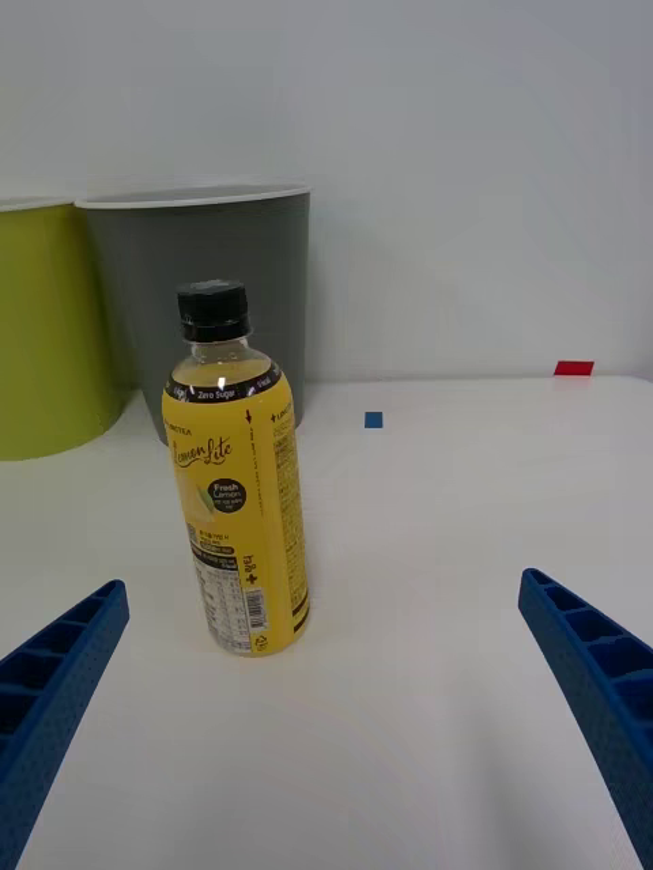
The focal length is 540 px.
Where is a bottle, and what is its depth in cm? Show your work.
Position in the image: (234, 477)
Endpoints: (174, 474), (296, 462)
Apparent size = √((296 − 174)² + (474 − 462)²) = 123 px
True size ≈ 5.9 cm
Distance = focal length × true size ÷ apparent size = 540 × 5.9 ÷ 123 = 25.9 cm
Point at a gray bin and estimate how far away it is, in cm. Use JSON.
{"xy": [279, 258], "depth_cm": 44.5}
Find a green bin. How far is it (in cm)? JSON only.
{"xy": [48, 326], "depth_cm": 47.7}
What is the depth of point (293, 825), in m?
0.227
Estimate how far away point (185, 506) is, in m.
0.265
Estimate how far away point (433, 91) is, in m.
0.511
